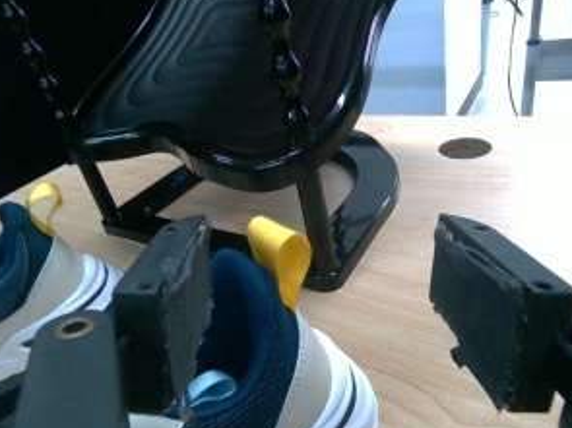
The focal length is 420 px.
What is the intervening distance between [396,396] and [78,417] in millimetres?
198

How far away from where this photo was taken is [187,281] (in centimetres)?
8.3

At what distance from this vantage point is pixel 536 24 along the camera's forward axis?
145.1cm

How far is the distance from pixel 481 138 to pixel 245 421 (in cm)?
39.1

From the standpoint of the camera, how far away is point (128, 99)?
37.6 cm

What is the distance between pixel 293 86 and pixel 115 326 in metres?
0.183

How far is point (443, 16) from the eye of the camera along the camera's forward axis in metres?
1.512

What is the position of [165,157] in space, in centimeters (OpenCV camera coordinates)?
(-16.4, -7.7, 57.6)

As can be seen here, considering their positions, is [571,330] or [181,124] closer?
[571,330]

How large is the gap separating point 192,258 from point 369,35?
0.241 metres

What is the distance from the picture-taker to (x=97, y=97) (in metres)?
0.401

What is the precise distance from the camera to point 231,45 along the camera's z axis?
1.141ft

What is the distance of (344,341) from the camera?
9.97 inches

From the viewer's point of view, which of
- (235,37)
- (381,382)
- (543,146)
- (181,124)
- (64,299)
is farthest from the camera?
(543,146)

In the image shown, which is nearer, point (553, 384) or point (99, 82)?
point (553, 384)

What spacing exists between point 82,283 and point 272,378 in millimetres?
192

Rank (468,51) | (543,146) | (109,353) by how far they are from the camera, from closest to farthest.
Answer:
(109,353) < (543,146) < (468,51)

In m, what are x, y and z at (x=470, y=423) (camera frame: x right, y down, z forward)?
(0.087, 0.099, 0.197)

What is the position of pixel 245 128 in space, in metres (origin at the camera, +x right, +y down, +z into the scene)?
(-0.026, -0.055, 0.274)

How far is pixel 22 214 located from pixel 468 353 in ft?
0.888

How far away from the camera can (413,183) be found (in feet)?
1.279

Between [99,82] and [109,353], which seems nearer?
[109,353]

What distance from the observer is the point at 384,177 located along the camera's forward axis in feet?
1.259
